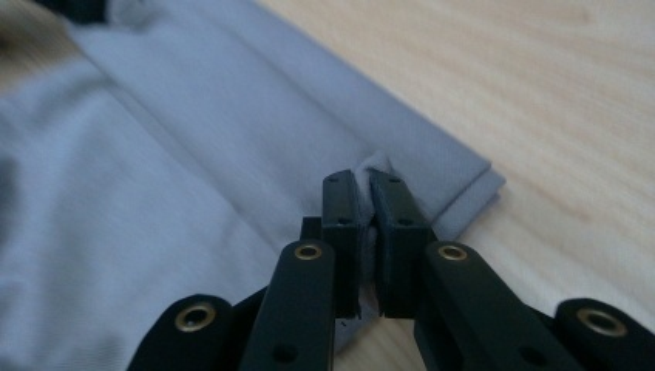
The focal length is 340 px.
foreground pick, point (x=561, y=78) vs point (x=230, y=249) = point (x=230, y=249)
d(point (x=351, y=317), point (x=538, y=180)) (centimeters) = 9
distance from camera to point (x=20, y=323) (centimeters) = 9
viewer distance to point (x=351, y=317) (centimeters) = 8
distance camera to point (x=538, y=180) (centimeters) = 13
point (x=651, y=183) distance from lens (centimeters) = 12
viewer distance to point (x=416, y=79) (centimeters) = 15
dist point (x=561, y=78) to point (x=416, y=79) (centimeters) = 6
